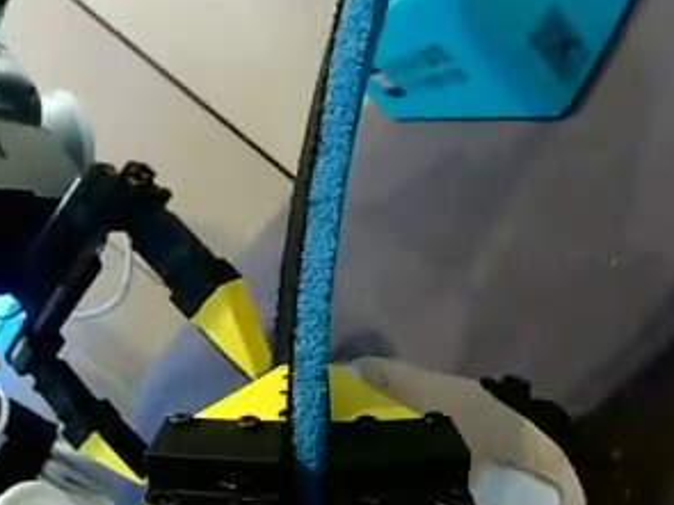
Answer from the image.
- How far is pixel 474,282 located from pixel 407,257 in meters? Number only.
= 0.095
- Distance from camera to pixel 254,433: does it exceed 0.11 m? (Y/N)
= N
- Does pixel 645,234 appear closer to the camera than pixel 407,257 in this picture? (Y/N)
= Y
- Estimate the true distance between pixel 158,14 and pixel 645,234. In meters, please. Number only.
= 1.614
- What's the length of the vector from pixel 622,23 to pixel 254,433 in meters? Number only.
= 0.401
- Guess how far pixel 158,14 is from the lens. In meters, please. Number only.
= 1.396
